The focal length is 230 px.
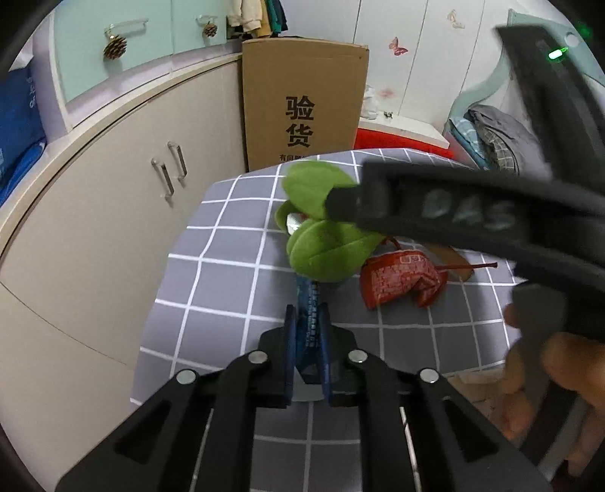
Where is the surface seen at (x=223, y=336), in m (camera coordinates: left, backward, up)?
(0.045, -0.118, -0.046)

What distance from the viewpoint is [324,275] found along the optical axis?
11.5 cm

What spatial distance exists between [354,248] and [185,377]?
0.312 feet

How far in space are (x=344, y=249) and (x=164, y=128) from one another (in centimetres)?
47.3

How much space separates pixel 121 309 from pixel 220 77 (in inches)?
26.66

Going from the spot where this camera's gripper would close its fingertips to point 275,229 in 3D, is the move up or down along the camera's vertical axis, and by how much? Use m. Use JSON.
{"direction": "up", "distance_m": 0.052}

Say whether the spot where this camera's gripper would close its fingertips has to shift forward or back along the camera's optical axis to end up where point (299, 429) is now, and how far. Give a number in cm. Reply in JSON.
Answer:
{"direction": "back", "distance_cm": 3.9}

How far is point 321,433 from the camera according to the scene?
0.090 metres

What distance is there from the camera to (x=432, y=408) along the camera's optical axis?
0.050m

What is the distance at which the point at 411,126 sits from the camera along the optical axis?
119.2 centimetres

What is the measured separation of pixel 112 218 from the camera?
279 mm

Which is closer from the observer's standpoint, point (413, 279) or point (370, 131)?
point (413, 279)

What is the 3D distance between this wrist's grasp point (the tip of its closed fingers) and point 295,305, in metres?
0.008

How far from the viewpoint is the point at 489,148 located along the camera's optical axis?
0.918 metres

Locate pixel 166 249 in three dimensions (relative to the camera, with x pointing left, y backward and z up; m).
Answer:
(0.315, -0.467, 0.010)

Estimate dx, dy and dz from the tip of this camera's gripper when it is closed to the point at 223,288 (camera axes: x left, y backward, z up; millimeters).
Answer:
(49, -5, 14)

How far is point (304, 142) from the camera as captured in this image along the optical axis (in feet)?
2.813

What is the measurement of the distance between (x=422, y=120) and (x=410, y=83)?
295 millimetres

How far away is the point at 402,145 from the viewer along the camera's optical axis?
115.8cm

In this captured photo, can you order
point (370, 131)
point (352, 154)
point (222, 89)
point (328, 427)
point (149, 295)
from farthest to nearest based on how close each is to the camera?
1. point (370, 131)
2. point (222, 89)
3. point (149, 295)
4. point (352, 154)
5. point (328, 427)

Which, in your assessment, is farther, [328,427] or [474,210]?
[328,427]

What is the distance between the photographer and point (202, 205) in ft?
0.604

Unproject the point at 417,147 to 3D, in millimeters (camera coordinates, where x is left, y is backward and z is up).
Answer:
(-667, -1157, 625)

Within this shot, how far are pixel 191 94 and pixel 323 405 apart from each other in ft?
2.066

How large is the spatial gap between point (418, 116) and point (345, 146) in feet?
2.967

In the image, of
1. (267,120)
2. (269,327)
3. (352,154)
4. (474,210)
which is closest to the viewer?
(474,210)

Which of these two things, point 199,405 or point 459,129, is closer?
point 199,405
